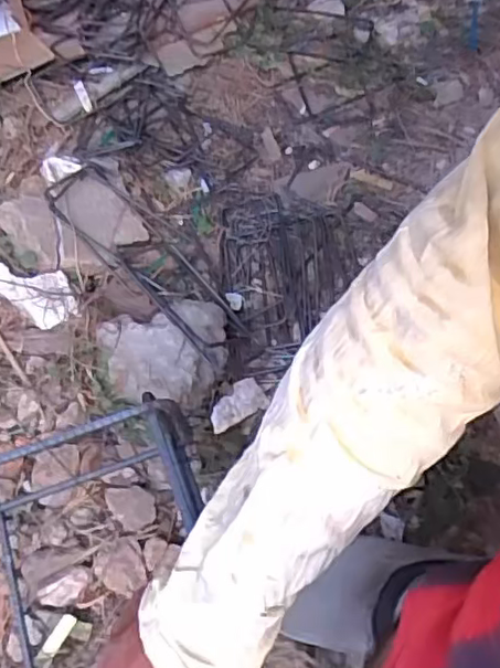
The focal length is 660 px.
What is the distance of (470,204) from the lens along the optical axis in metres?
0.27

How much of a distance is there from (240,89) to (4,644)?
799 millimetres

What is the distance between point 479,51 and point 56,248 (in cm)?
73.5

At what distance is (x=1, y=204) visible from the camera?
33.27 inches

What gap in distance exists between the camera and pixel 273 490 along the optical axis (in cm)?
34.5

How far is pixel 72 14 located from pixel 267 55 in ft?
1.07

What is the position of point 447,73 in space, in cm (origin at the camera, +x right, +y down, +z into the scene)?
(30.5, -40.4, 100.8)

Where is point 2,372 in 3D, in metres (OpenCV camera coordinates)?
(-0.300, 0.046, 0.784)

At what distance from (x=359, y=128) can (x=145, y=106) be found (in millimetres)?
325

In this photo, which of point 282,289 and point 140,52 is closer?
point 282,289

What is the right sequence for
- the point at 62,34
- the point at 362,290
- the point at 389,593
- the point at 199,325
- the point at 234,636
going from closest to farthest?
1. the point at 362,290
2. the point at 234,636
3. the point at 389,593
4. the point at 199,325
5. the point at 62,34

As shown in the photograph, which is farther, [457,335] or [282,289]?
[282,289]

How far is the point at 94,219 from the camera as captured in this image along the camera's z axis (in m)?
0.85

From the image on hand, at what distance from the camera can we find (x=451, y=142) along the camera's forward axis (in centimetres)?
95.8

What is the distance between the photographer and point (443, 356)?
300 mm

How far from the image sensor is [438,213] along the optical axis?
293mm

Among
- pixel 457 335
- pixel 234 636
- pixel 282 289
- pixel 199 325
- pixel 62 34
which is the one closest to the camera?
pixel 457 335

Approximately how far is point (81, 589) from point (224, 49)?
81.4 centimetres

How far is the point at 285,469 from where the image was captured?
0.34m

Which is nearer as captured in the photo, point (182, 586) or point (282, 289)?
point (182, 586)

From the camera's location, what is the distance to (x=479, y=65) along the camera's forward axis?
1023 millimetres

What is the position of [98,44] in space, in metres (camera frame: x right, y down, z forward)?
(-0.235, -0.451, 0.978)

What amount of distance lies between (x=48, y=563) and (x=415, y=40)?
3.014ft
